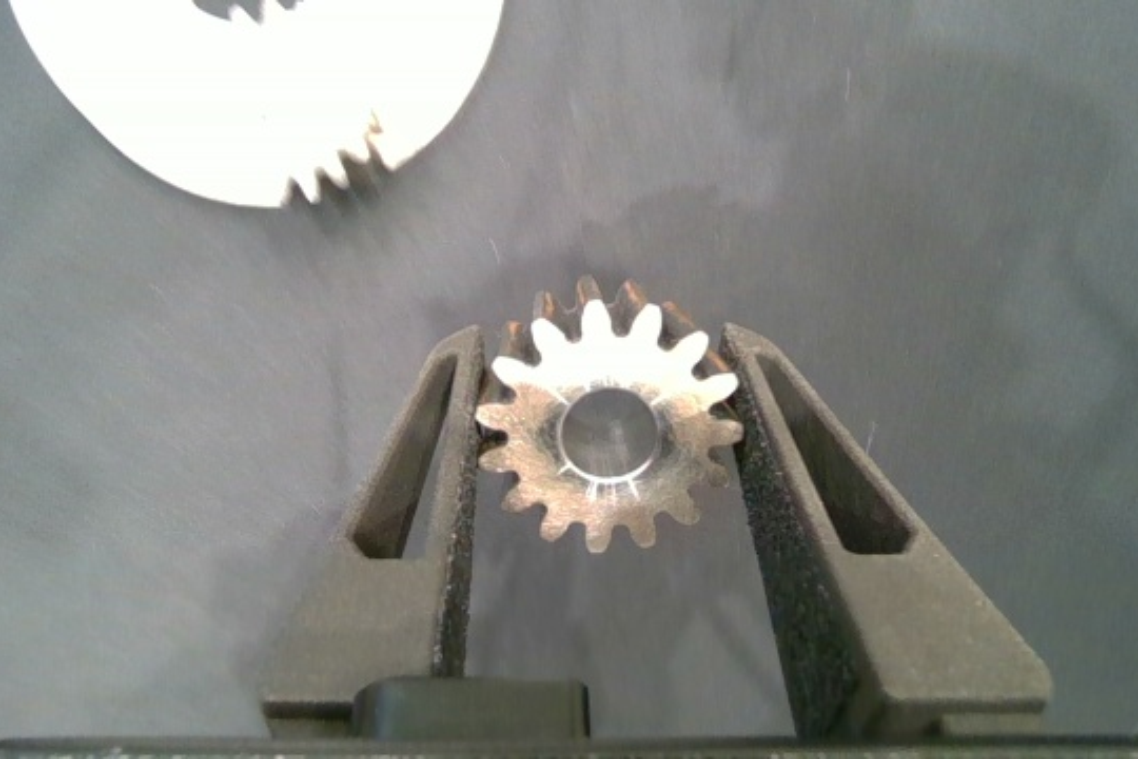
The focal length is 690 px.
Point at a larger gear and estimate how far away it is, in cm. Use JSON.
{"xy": [253, 106], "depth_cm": 19.1}
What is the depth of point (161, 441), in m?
0.213
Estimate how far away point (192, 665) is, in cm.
22.0
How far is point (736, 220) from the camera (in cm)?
19.8
